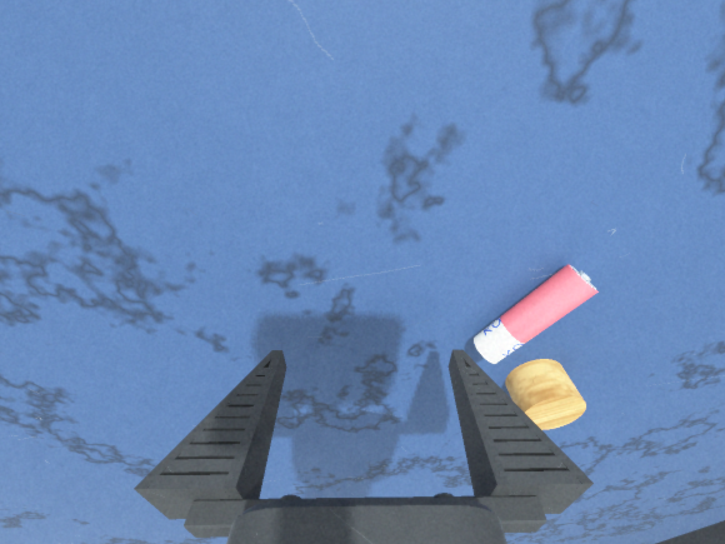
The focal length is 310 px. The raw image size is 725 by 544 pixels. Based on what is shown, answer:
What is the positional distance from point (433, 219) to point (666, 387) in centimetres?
18.6

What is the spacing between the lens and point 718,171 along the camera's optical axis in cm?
9.9

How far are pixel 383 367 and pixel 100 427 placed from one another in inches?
6.46

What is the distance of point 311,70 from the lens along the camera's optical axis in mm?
82

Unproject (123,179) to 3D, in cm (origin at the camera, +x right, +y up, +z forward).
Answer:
(-7.3, 2.8, 9.8)

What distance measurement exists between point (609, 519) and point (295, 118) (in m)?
0.473

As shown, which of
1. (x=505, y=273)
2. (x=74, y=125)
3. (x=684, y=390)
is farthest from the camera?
(x=684, y=390)

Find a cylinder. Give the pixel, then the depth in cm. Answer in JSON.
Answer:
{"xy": [545, 393], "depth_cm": 14.1}

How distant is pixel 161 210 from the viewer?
104 mm

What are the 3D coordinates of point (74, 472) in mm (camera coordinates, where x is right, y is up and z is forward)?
(-189, -132, 211)

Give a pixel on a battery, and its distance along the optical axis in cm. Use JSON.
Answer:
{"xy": [535, 313], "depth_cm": 11.9}

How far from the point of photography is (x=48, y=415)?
172mm

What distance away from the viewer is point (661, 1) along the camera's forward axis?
7.4 centimetres

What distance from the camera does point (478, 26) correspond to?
0.252ft

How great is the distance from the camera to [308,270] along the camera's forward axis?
0.392 feet

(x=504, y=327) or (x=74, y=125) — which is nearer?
(x=74, y=125)

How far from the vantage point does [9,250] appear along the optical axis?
112 mm

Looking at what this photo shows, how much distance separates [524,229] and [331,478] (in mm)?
223

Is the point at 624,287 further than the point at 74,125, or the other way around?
the point at 624,287
